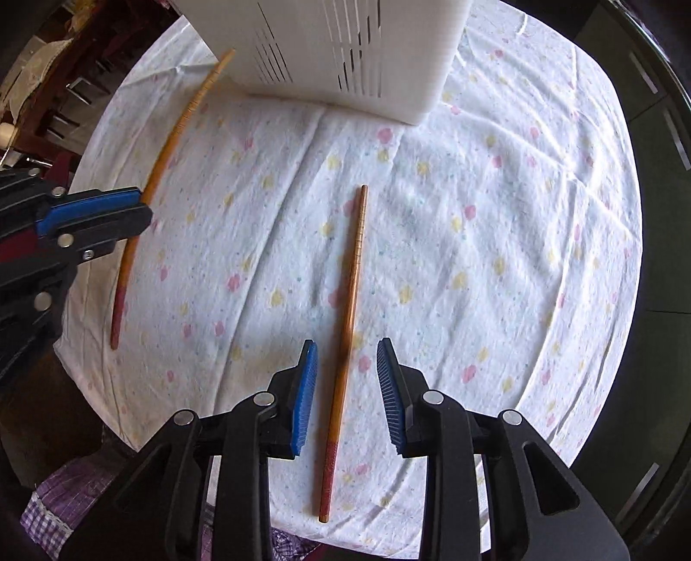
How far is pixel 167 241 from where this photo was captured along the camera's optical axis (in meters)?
0.15

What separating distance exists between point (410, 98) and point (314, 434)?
196 millimetres

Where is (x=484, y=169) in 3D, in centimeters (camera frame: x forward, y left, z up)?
(13.3, -8.4, 6.9)

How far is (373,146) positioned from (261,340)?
12.9 centimetres

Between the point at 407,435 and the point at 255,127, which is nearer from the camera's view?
the point at 407,435

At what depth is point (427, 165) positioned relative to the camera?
0.14m

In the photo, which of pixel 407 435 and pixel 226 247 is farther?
pixel 226 247

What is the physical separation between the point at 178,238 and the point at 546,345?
248 millimetres

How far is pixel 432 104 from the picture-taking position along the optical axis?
0.369 ft

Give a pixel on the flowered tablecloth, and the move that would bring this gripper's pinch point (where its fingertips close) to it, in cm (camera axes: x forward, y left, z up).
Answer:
(496, 215), offset (0.3, -8.8, 7.7)

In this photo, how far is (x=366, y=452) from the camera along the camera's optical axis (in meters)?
0.14

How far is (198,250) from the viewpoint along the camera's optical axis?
0.493 ft

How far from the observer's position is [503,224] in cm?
13.2

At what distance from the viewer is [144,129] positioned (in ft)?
0.53

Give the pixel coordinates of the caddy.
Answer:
[345, 47]

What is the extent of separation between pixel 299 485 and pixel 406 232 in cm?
17.7

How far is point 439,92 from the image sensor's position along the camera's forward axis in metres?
0.10

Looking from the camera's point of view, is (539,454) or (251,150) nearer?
(539,454)

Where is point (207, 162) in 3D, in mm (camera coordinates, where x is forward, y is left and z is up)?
(151, 92, 83)
